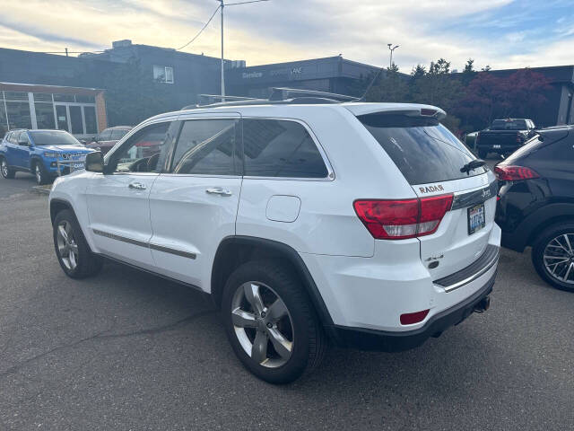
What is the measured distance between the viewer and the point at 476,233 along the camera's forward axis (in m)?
2.93

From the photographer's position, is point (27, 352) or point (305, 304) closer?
point (305, 304)

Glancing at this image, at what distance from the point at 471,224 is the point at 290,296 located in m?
1.27

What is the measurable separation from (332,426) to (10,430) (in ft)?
6.16

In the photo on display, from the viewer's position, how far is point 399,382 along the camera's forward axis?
3012 millimetres

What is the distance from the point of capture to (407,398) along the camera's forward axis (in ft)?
9.33

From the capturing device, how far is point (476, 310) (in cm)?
302

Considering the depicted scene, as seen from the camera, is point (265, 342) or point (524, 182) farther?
point (524, 182)

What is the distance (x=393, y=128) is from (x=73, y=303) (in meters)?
3.49

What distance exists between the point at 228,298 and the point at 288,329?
50 centimetres

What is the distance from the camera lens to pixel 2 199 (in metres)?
10.9

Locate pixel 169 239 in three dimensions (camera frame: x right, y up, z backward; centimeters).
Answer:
(-96, -20, -360)

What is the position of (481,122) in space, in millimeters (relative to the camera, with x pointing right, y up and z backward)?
(16369, 7825, -36812)

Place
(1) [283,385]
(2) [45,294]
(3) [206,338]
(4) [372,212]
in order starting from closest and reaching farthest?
(4) [372,212] < (1) [283,385] < (3) [206,338] < (2) [45,294]

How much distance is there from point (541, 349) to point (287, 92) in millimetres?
2816

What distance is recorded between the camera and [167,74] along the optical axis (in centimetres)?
4153

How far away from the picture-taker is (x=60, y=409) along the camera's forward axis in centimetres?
273

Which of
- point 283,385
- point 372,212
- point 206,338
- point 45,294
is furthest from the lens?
point 45,294

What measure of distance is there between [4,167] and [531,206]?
16.8 metres

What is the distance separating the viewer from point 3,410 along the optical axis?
271 centimetres

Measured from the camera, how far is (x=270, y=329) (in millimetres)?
2908

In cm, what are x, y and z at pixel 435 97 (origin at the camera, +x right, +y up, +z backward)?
(932, 740, -2741)

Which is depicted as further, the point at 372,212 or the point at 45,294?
the point at 45,294
